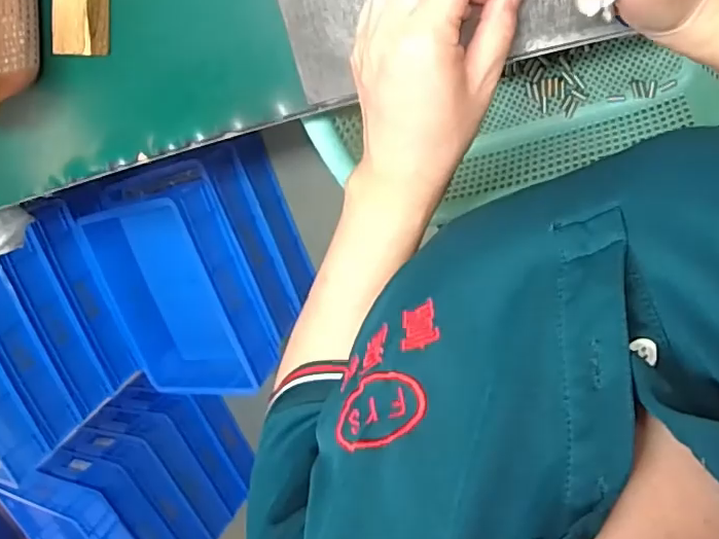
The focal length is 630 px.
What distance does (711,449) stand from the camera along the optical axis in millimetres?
143

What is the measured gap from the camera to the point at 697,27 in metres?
0.21

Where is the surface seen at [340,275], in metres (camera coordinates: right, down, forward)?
(-0.011, 0.003, 0.351)

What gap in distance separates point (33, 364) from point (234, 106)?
2.930 ft

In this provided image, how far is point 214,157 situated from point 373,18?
91.3 centimetres

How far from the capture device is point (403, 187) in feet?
1.00

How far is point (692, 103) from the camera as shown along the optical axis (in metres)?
0.39

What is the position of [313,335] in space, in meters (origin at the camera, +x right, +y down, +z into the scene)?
(-0.028, 0.040, 0.378)

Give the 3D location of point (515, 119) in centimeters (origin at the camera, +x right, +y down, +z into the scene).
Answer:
(11.9, -11.4, 46.1)

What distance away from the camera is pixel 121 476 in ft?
4.54

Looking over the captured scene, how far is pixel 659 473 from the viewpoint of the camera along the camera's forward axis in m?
0.17

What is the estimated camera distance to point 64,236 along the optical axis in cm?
118.1

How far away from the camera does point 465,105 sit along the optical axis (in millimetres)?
284

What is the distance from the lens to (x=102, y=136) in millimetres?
444
